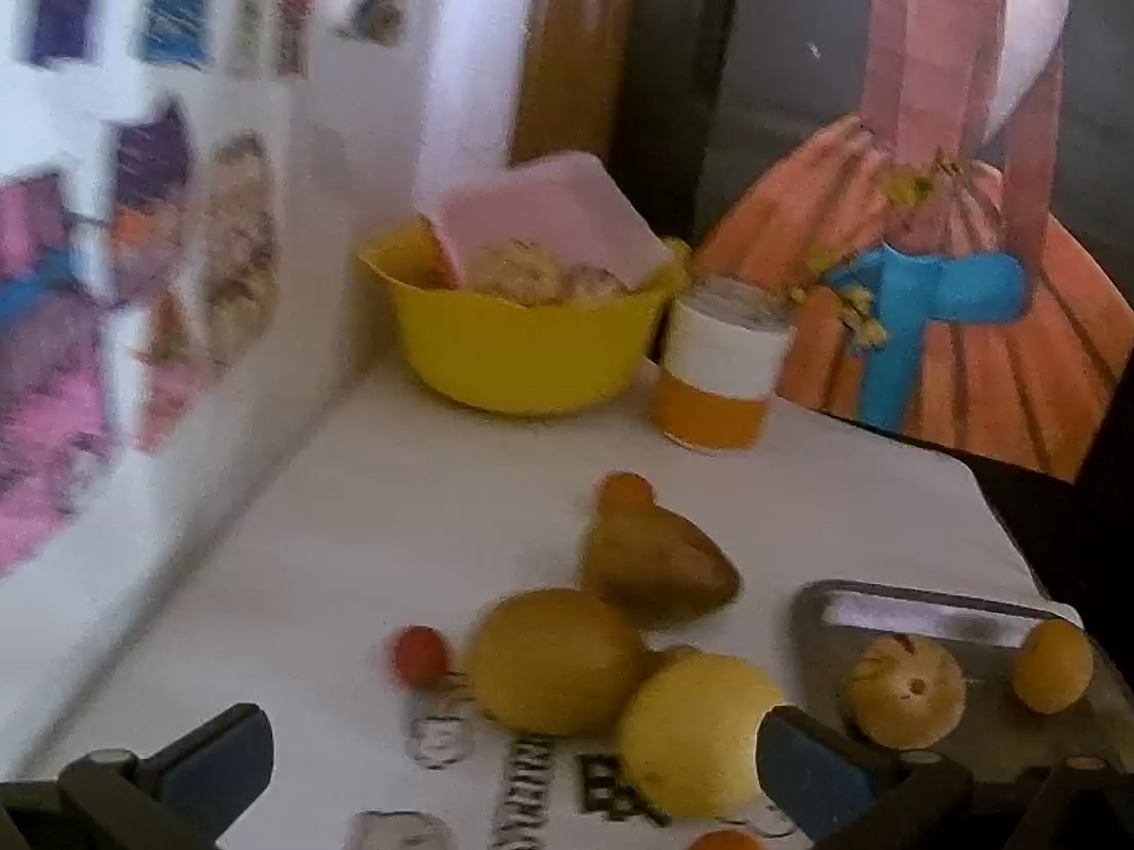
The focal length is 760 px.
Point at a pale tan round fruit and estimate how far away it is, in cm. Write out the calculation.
Pixel: (550, 660)
Edges: (509, 728), (596, 597)
Size in the image = √((596 - 509)² + (728 - 597)²) = 157 px
Actual size ≈ 5.6 cm
Distance = focal length · actual size / size in the image = 760 · 5.6 / 157 = 27.1 cm
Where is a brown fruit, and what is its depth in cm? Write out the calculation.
Pixel: (647, 558)
Edges: (591, 525), (716, 608)
Size in the image = √((716 - 591)² + (608 - 525)²) = 150 px
Actual size ≈ 6.6 cm
Distance = focal length · actual size / size in the image = 760 · 6.6 / 150 = 33.4 cm
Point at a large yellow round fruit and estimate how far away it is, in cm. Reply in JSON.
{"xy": [687, 739], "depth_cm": 23.0}
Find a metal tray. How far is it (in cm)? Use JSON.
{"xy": [999, 739], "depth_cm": 29.3}
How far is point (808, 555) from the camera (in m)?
0.411
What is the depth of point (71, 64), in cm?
14.9
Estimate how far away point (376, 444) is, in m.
0.443
